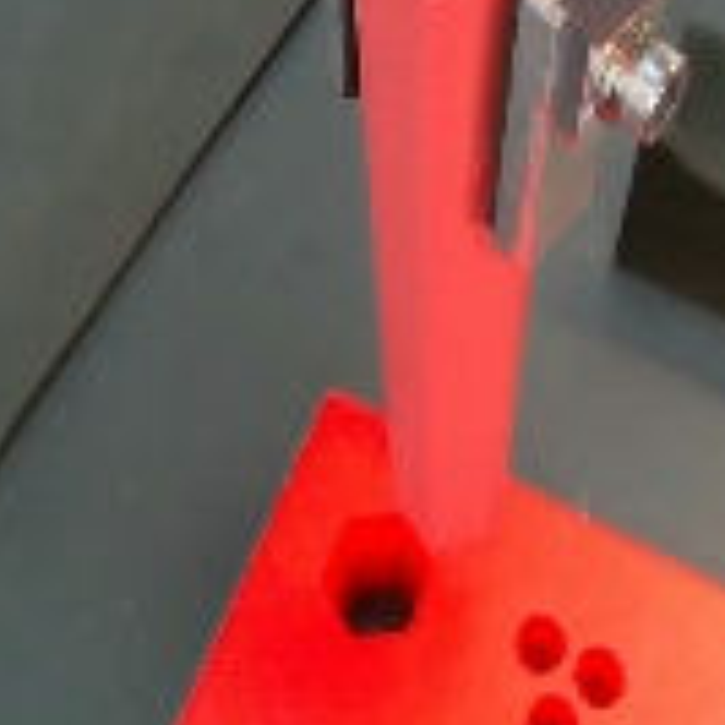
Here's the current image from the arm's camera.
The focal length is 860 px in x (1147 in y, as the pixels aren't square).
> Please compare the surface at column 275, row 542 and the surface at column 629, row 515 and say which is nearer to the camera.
the surface at column 275, row 542
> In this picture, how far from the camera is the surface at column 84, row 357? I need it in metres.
0.399m
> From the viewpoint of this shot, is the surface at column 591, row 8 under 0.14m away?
yes
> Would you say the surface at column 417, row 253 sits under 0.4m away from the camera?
yes
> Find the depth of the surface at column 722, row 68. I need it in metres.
0.421m
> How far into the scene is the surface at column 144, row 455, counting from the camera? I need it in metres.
0.376m
